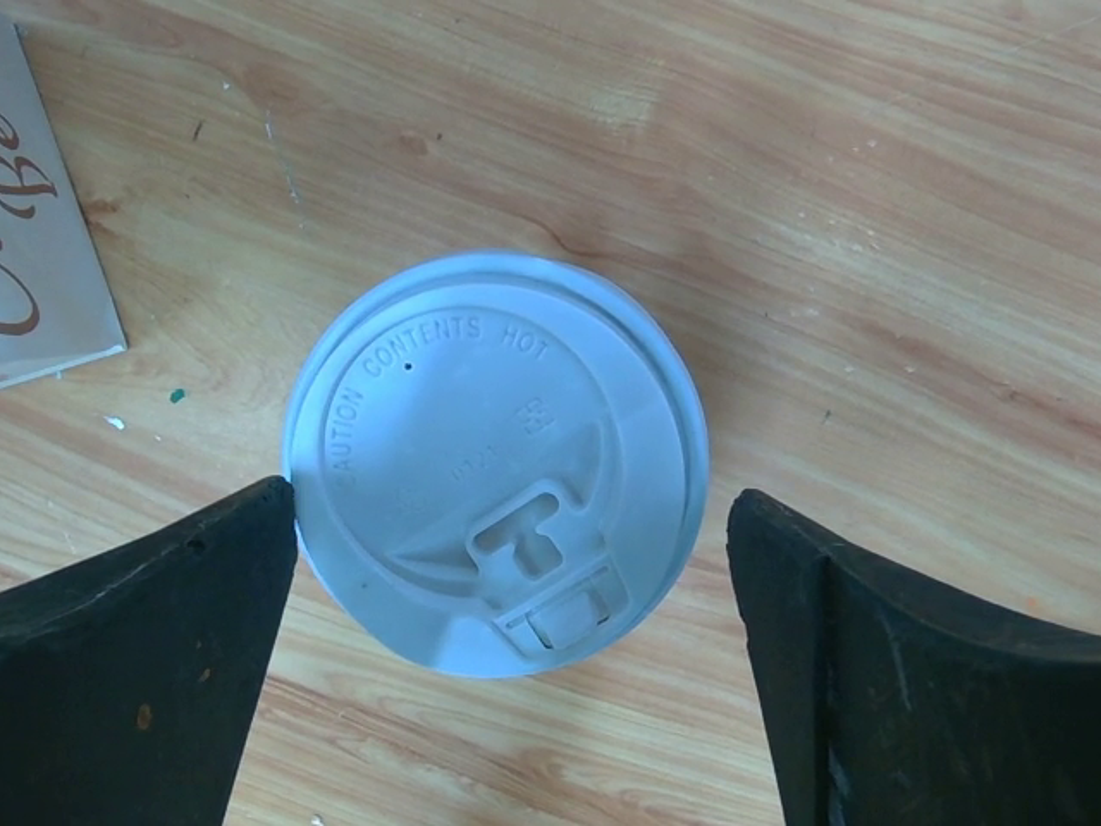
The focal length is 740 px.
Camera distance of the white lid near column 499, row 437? 14.0 cm
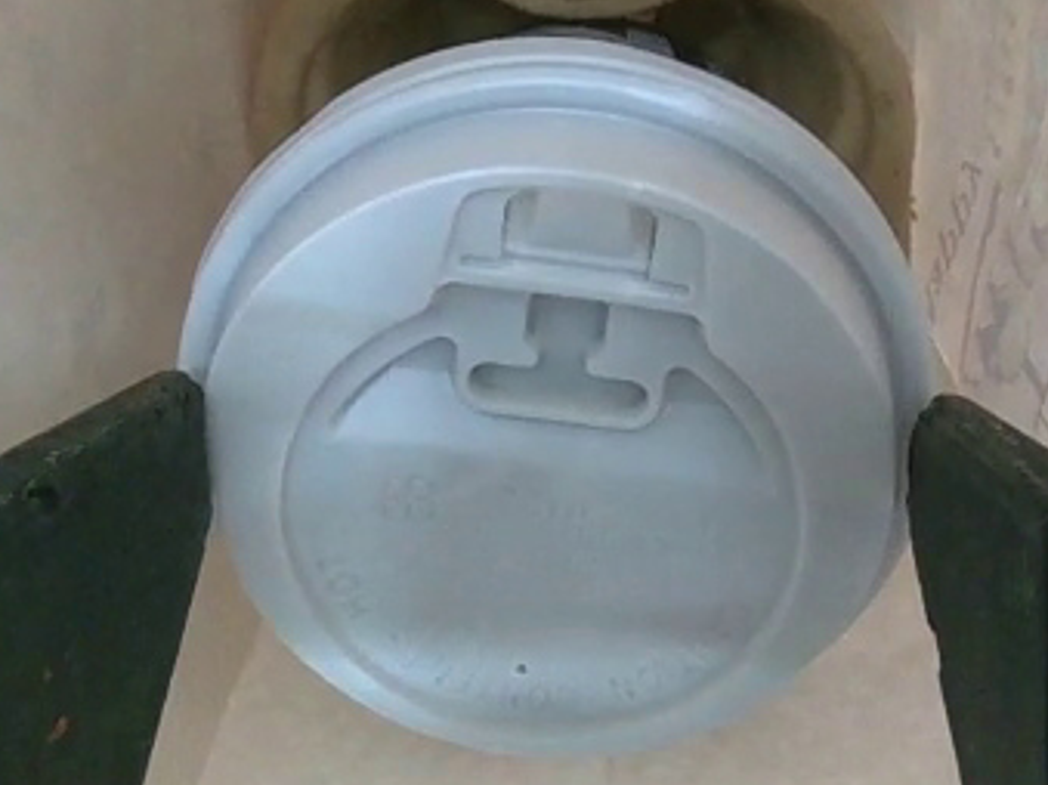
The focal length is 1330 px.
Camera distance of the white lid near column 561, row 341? 14.3 cm
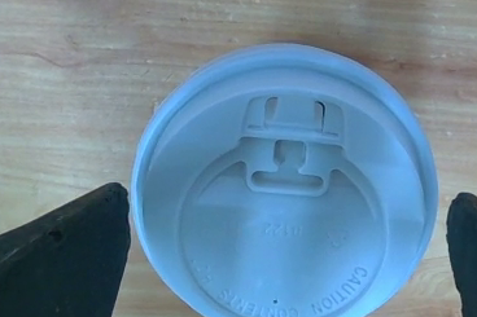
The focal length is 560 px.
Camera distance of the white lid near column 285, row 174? 15.2 cm
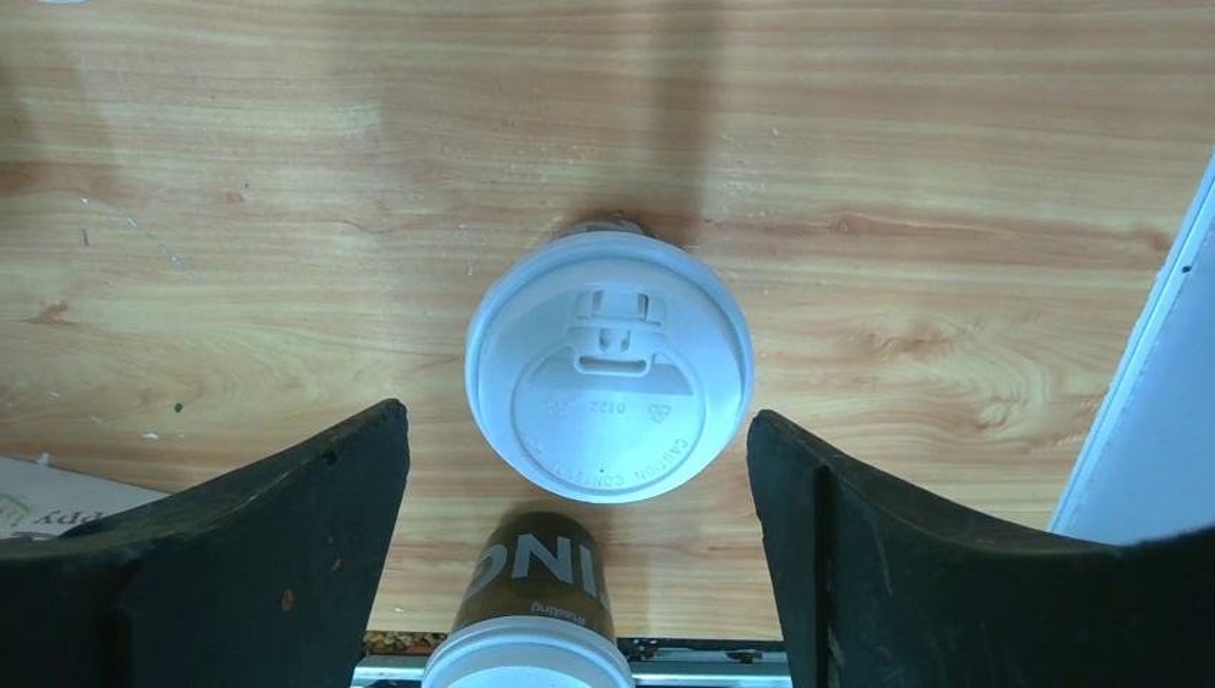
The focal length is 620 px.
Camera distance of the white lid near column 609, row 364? 18.1 cm
